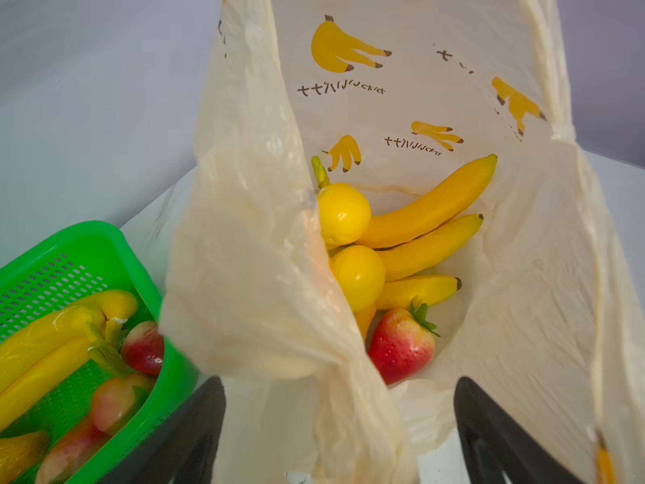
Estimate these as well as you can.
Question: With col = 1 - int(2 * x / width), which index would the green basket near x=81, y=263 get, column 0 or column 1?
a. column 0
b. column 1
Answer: b

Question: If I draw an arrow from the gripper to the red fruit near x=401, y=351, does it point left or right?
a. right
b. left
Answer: a

